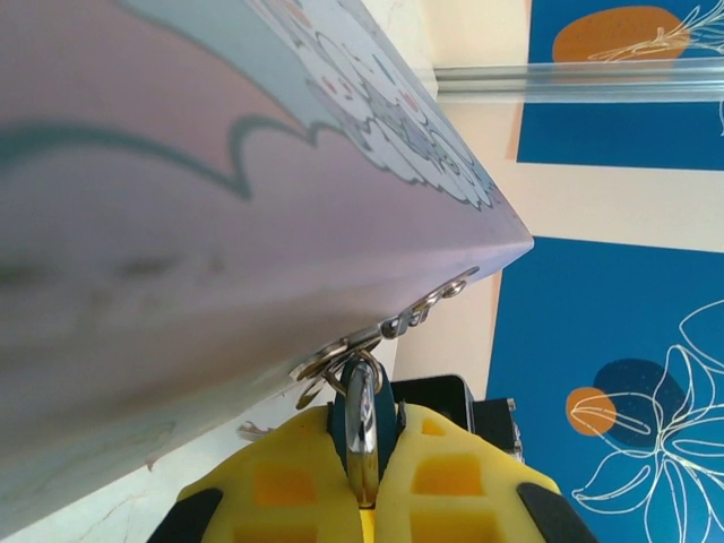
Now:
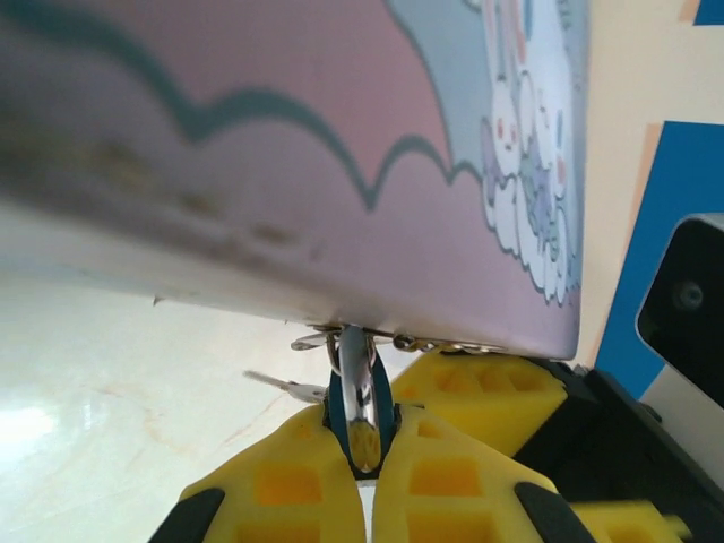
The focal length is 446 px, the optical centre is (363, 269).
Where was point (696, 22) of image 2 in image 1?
[518, 160]
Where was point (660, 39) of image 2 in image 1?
[495, 171]
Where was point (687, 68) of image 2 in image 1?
[517, 193]
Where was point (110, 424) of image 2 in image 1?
out of view
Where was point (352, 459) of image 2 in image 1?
on the gripper
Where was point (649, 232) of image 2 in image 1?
[508, 327]
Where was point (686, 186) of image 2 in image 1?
[530, 286]
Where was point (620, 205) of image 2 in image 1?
[482, 304]
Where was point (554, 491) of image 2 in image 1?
on the gripper
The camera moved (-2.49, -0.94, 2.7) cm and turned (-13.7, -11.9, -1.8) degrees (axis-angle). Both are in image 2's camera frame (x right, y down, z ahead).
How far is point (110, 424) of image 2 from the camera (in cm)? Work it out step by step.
Same point in image 1: out of view, so can't triangulate
Depth by eye: about 12.8 cm
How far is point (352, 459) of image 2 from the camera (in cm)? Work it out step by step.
Same point in image 1: it moves with the camera, so can't triangulate
Depth by eye: about 7.2 cm
